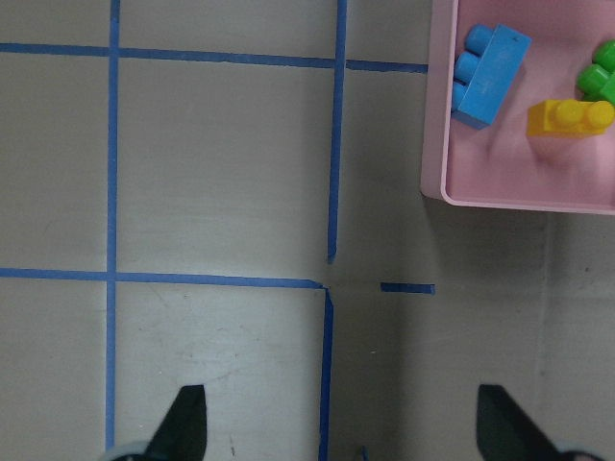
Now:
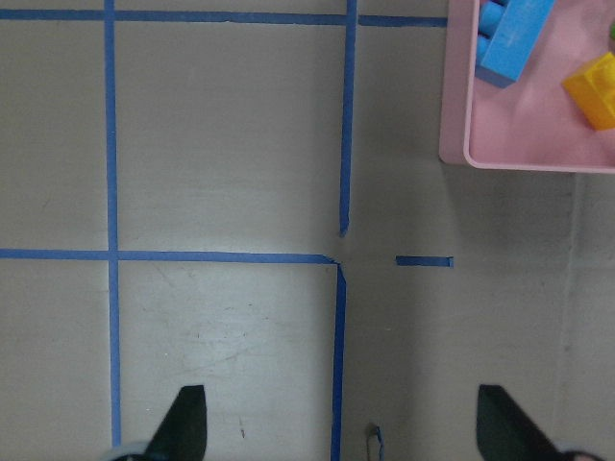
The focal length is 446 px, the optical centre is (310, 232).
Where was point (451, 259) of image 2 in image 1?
[432, 287]
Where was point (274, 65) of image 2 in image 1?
[269, 103]
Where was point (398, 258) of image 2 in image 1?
[382, 285]
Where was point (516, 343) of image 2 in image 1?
[493, 367]
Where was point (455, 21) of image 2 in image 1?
[434, 68]
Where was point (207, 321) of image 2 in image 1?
[199, 341]
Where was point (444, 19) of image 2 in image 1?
[425, 66]
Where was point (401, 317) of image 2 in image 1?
[384, 340]
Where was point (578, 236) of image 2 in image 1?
[550, 267]
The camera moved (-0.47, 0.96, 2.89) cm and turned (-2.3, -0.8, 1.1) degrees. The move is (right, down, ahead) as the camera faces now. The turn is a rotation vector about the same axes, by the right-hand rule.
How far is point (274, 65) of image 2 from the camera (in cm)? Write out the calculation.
Same point in image 1: (269, 103)
Lens distortion: small
Corrected for the turn = (269, 103) rotated by (2.3, 0.8, -1.1) degrees = (272, 84)
Disparity in y = 84 - 65 = 19 px
Pixels from centre = 84 - 232 = -148 px
Depth = (focal length × move down - pixels from centre × move ahead) / disparity = (446 × 0.96 - (-148) × 2.89) / 19 = (428.16 - (-427.72)) / 19 = 855.88 / 19 = 45.0 cm
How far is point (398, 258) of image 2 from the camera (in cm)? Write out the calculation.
Same point in image 1: (382, 285)
Lens distortion: small
Corrected for the turn = (382, 285) rotated by (2.3, 0.8, -1.1) degrees = (389, 266)
Disparity in x = 389 - 398 = -9 px, too small to triangulate
Depth by eye ≈ 46.8 cm
